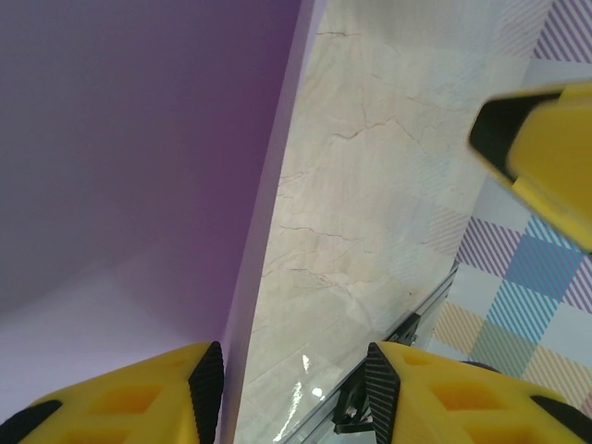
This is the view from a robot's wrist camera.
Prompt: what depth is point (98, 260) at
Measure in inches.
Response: Estimated at 4.2 in.

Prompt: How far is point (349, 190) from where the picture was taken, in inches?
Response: 8.5 in or so.

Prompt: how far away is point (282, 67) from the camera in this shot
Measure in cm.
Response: I'd say 13.6 cm.

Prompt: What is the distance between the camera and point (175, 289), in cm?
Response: I'd say 13.5 cm.

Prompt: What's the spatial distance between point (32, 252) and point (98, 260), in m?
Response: The distance is about 0.018 m.

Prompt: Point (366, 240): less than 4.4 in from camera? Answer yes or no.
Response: No

